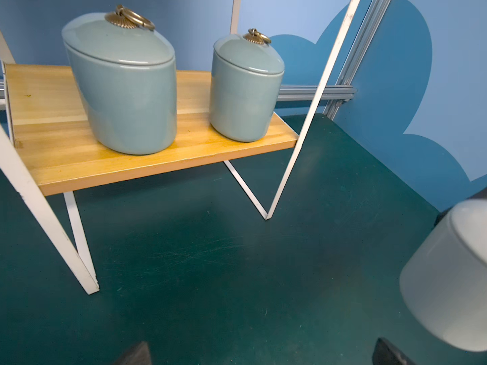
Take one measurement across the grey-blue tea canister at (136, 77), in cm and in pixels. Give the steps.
Actual span ~ 7.3 cm
Edge pixels: (81, 96), (175, 65)
Apparent span = sqrt((175 - 81)**2 + (96 - 65)**2) = 99 px
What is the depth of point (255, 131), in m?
0.258
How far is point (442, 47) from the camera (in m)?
0.558
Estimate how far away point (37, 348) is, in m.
0.227
